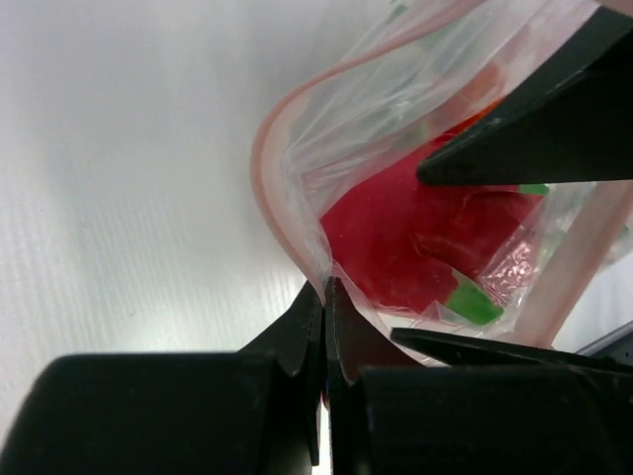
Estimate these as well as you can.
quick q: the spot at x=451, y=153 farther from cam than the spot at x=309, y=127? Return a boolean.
false
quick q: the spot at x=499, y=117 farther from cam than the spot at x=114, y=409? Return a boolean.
true
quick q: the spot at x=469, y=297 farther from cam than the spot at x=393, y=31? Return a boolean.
false
